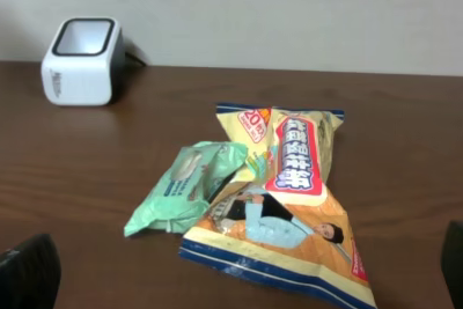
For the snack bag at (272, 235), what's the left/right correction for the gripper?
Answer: 2.1 cm to the right
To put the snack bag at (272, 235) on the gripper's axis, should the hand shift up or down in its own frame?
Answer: Down
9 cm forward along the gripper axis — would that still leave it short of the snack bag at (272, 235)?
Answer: Yes
